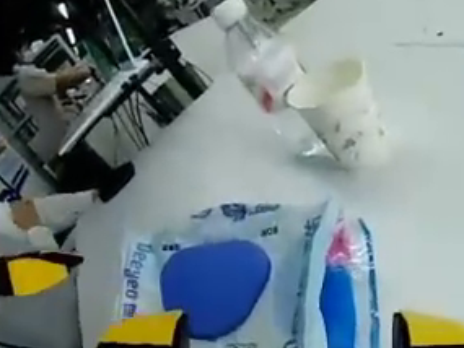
### Based on the photo, is the paper cup too wide to grip with fingers that open to 100 millimeters?
a. Yes
b. No
b

### Pick the bottle as your reference: is the paper cup to the left or to the right in the frame?
a. left
b. right
b

